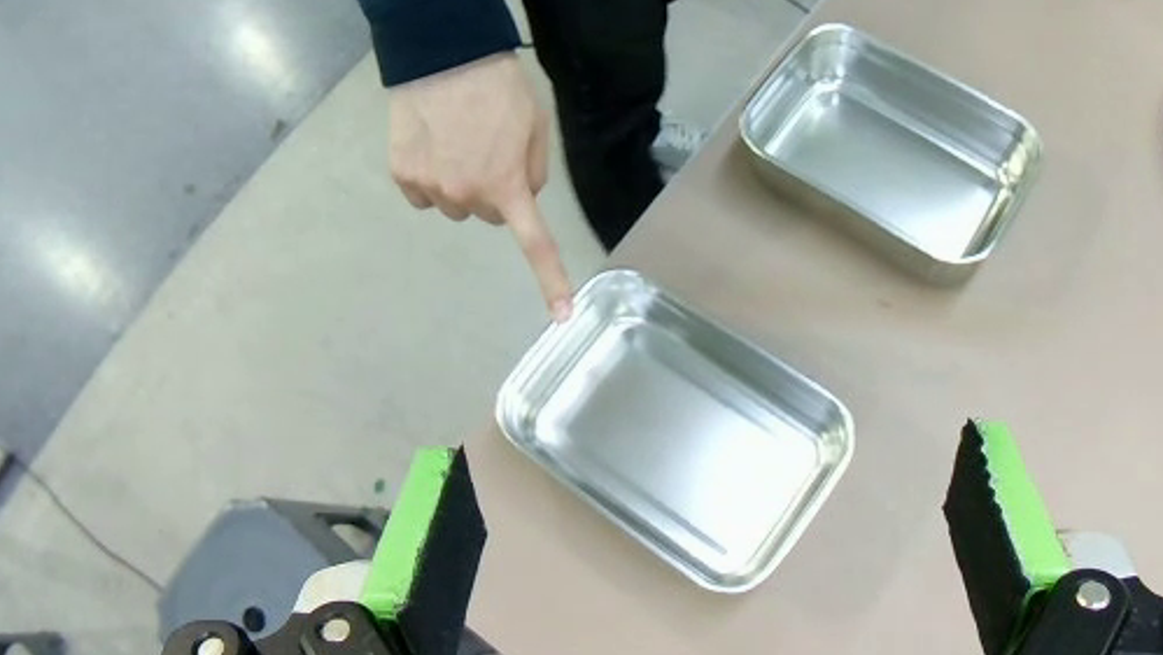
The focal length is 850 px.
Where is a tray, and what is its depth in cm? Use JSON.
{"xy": [677, 425], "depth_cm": 51.2}
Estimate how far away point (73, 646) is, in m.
1.28
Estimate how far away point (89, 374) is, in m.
1.56
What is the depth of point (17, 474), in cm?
145.4
